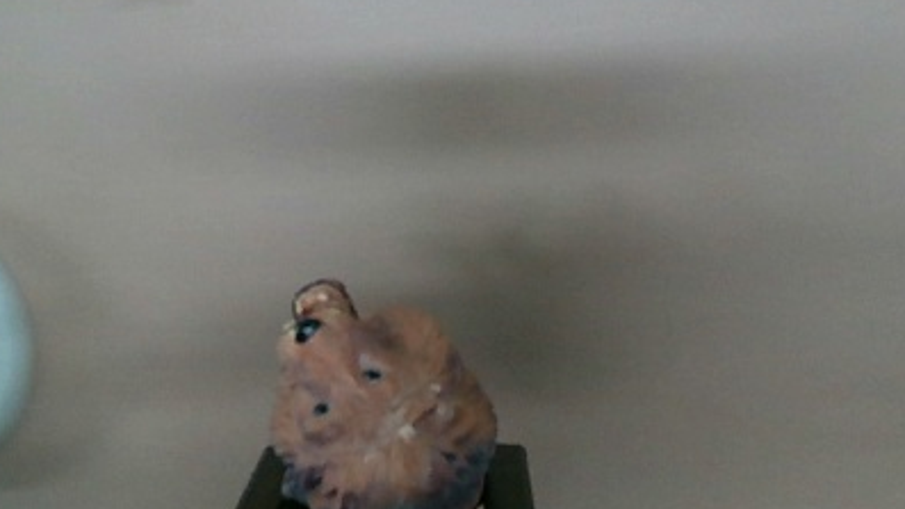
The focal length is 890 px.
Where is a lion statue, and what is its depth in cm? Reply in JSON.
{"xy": [386, 411], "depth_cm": 13.0}
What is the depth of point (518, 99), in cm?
30.4
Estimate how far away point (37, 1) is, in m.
0.305
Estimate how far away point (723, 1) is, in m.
0.293
